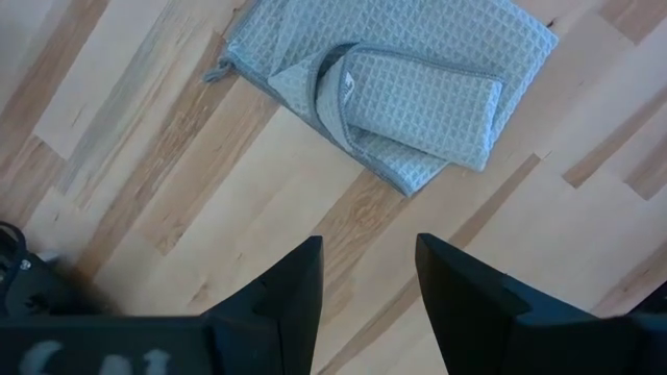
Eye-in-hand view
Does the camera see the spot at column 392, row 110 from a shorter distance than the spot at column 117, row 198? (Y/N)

Y

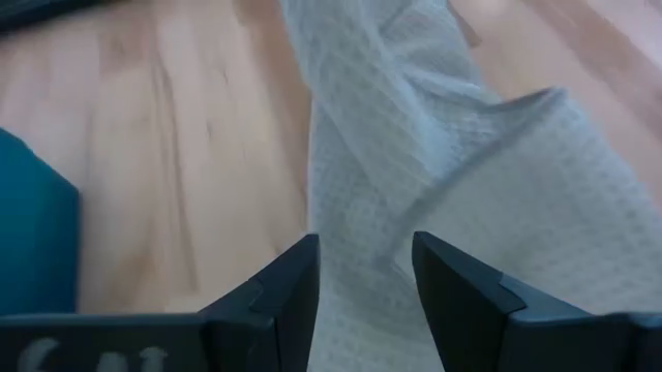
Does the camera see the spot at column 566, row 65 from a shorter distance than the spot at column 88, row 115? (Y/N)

Y

